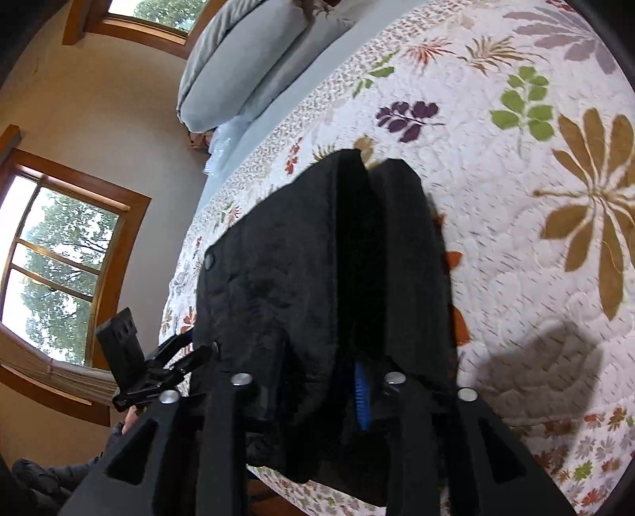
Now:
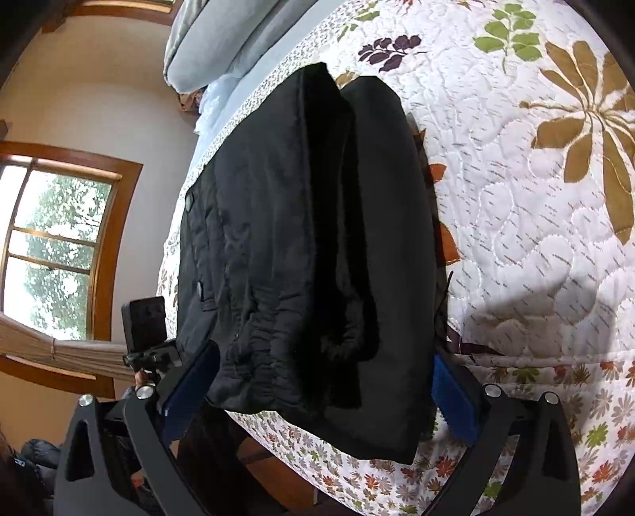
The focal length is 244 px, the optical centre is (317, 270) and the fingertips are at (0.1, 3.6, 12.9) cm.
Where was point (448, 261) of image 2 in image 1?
[460, 343]
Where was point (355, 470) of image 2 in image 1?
[371, 512]
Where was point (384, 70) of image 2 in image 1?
[403, 142]
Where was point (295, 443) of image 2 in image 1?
[311, 490]
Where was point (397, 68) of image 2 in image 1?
[416, 140]
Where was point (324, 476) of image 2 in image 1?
out of view
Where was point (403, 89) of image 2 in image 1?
[423, 165]
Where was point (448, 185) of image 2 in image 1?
[463, 272]
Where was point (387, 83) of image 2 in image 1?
[408, 162]
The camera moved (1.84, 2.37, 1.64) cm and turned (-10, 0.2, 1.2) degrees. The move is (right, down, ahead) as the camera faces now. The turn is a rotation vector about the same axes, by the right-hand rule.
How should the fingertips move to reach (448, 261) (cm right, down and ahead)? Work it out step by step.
Match in image 1: (460, 343)
Lens distortion: too large to triangulate
Estimated depth: about 10.9 cm
Right of the camera: about 6.5 cm
Down from the camera: about -0.4 cm
Offset = (right, down, depth) - fingertips = (6.5, -0.4, 10.9) - (0.1, 3.6, 12.9) = (6.4, -4.0, -2.0) cm
Is that point where the fingertips would close? no
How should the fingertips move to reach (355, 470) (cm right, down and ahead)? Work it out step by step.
Match in image 1: (371, 512)
Lens distortion: too large to triangulate
Estimated depth: about 12.9 cm
Right of the camera: about 2.7 cm
Down from the camera: about 14.3 cm
Offset = (right, down, depth) - fingertips = (2.7, 14.3, 12.9) - (0.1, 3.6, 12.9) = (2.6, 10.7, 0.0) cm
Is that point where the fingertips would close? no
